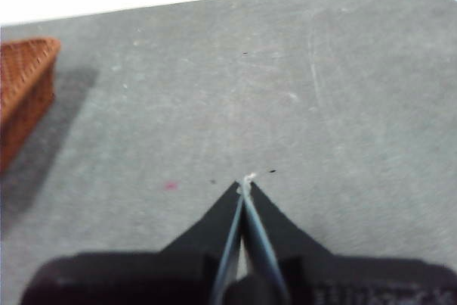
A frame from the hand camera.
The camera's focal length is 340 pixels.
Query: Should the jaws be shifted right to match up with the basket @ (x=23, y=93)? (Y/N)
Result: N
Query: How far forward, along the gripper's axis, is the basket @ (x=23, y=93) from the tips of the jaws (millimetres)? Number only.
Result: 204
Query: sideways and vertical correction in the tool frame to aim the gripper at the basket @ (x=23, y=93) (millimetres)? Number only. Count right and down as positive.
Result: [-217, 21]
